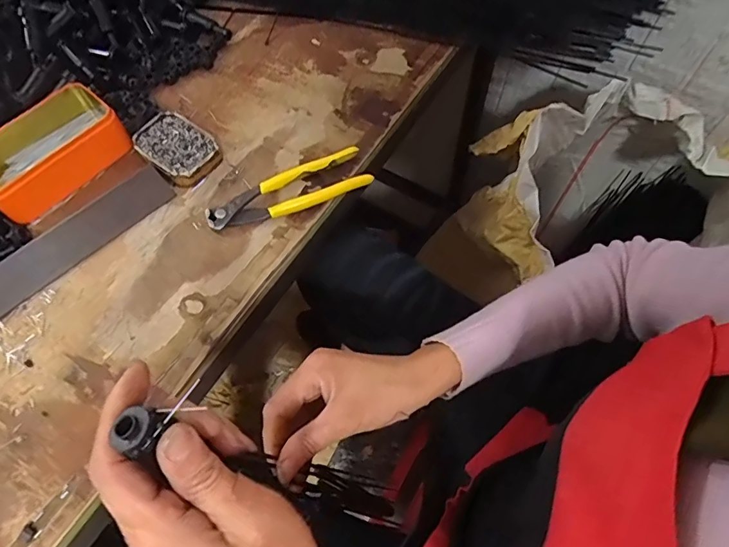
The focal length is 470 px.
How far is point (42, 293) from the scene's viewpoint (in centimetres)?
43.7

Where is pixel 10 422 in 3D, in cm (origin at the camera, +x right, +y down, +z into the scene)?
(-29.0, 12.2, 38.6)

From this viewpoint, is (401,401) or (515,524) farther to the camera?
(515,524)

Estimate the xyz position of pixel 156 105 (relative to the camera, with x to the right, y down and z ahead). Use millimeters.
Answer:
(-234, -190, 532)

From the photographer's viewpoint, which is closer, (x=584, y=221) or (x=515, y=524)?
(x=515, y=524)

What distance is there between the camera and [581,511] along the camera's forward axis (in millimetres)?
253

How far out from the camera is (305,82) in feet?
1.78

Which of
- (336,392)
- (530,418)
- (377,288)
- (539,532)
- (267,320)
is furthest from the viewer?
(267,320)

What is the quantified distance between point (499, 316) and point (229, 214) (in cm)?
26.9

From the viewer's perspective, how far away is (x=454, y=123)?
0.82 m

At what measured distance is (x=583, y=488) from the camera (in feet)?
0.85

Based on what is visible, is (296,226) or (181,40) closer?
(296,226)

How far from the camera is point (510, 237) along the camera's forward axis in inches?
22.62

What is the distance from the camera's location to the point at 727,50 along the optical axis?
23.94 inches

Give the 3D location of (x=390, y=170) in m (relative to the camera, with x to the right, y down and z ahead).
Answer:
(0.061, -0.241, 1.100)

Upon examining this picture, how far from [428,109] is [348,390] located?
59.3cm

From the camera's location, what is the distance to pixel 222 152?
1.642 feet

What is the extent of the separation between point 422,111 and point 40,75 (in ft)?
1.76

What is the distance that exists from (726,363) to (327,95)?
449mm

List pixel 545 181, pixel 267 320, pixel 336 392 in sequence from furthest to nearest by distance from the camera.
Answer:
pixel 267 320 > pixel 545 181 > pixel 336 392

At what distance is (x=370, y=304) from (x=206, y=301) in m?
0.17

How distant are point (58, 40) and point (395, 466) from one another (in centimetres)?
59.9

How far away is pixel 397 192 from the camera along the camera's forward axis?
1.13 meters
